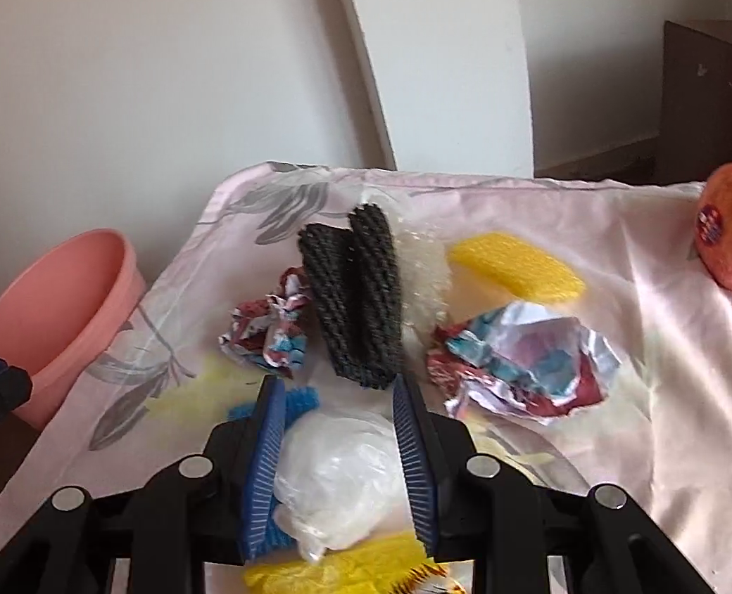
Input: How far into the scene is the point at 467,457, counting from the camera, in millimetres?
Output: 88 millimetres.
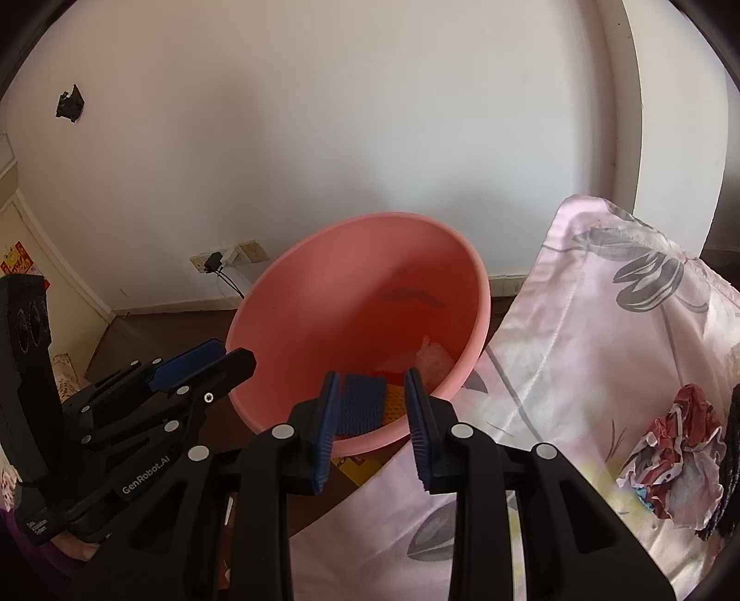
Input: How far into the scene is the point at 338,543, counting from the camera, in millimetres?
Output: 122 millimetres.
